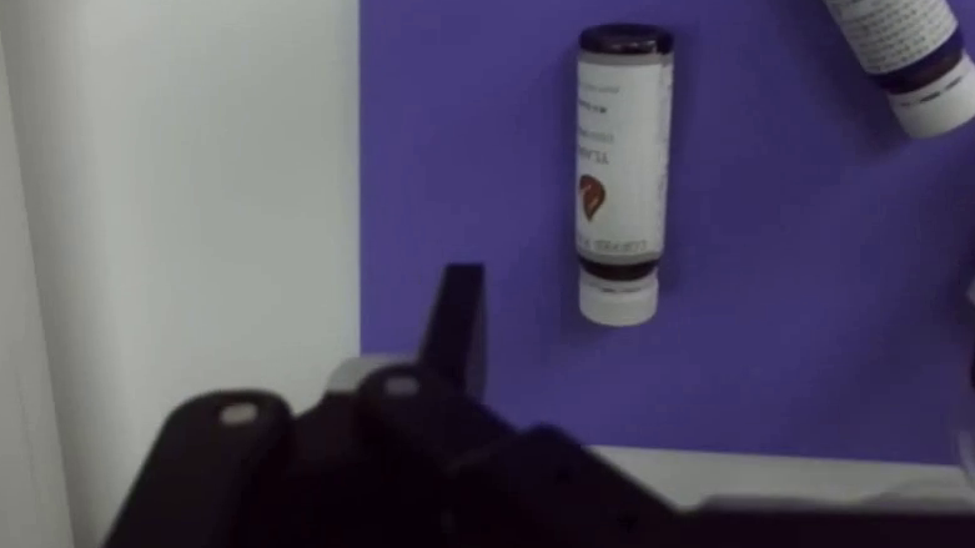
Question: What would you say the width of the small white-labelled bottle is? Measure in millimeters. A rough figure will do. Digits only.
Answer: 25

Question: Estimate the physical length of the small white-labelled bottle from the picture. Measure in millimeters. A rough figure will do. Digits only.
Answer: 85

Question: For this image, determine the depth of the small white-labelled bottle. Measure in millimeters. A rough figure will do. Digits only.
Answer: 235

